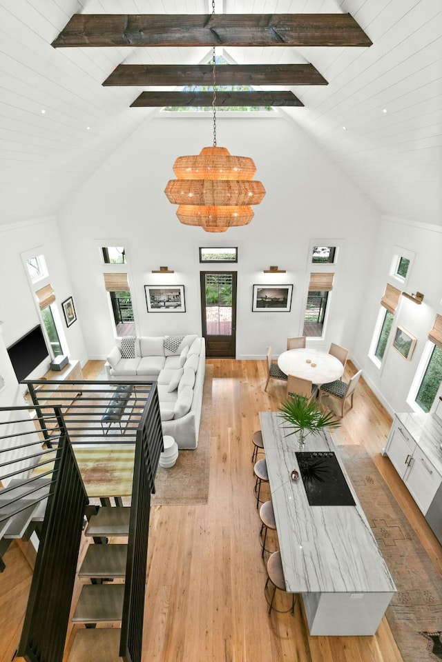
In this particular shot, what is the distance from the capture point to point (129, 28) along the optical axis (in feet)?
8.36

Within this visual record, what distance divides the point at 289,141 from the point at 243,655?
715cm

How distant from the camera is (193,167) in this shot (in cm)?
232

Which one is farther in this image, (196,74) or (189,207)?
(196,74)

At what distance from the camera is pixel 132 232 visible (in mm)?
6324

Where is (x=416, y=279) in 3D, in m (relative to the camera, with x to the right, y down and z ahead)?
(3.24, -0.85, 5.06)

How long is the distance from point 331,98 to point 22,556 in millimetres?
6255

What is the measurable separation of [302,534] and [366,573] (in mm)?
579

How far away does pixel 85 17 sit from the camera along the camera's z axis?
2.46m

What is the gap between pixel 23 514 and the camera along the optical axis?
226cm

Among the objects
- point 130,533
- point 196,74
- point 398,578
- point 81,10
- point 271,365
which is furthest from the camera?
point 271,365

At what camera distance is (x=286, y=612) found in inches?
121

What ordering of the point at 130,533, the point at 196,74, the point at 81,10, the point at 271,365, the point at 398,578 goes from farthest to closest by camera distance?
the point at 271,365 → the point at 196,74 → the point at 398,578 → the point at 81,10 → the point at 130,533

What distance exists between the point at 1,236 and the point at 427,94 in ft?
17.9

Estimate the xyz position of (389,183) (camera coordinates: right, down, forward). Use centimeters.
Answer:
(260, -228, 471)

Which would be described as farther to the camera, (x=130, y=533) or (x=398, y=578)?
(x=398, y=578)

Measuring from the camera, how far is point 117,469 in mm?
3168

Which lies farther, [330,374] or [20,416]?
[330,374]

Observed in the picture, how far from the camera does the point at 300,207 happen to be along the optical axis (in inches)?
241

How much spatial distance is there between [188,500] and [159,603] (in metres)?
1.13

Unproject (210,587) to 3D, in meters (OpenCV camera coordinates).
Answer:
(-0.11, 2.74, 3.25)

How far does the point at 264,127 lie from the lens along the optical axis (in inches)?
218

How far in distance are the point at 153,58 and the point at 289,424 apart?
16.3 feet
